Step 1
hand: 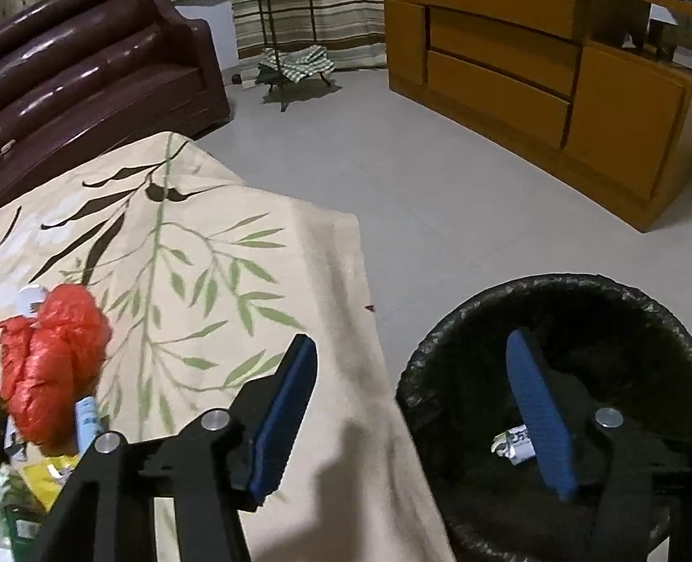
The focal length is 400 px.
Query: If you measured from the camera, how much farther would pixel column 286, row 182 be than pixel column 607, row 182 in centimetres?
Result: 37.4 cm.
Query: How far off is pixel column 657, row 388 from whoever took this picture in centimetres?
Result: 24.8 cm.
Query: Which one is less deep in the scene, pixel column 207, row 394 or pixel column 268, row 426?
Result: Pixel column 268, row 426.
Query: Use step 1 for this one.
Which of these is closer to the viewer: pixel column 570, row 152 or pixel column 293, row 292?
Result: Pixel column 293, row 292.
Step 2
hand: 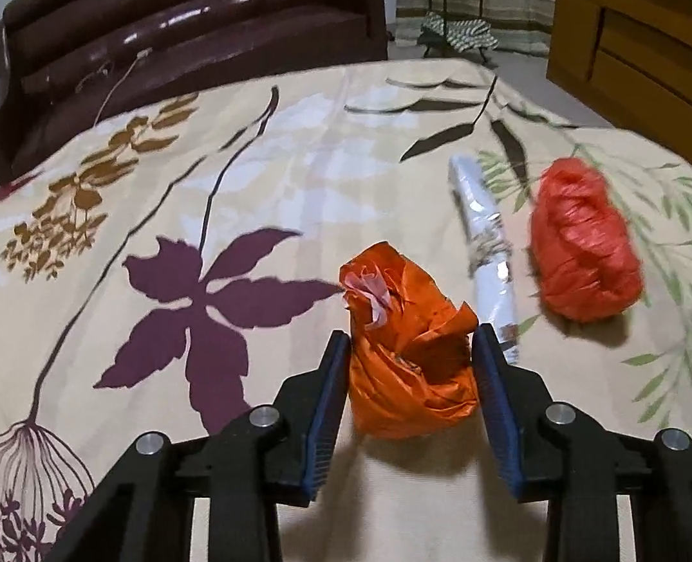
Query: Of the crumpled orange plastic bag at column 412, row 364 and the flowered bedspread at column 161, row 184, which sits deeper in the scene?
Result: The flowered bedspread.
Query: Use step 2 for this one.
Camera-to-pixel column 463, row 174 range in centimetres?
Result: 19.1 cm.
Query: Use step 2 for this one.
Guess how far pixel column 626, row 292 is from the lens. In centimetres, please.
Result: 12.4 cm.
